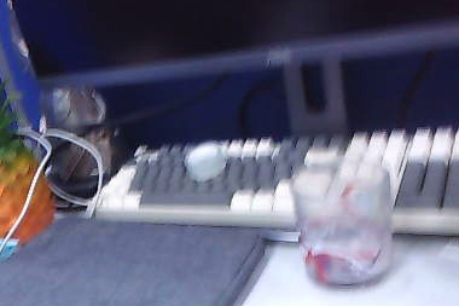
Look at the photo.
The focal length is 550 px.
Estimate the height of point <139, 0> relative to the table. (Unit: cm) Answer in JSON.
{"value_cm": 24.7}

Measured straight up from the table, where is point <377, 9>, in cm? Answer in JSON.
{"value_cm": 20.4}

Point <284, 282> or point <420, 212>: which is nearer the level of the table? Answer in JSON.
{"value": "point <284, 282>"}

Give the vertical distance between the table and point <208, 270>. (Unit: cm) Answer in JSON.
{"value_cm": 2.2}

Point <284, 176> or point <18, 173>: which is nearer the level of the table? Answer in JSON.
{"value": "point <284, 176>"}

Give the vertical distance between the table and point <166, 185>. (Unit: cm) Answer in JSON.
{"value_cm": 3.9}

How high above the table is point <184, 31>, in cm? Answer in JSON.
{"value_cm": 21.1}

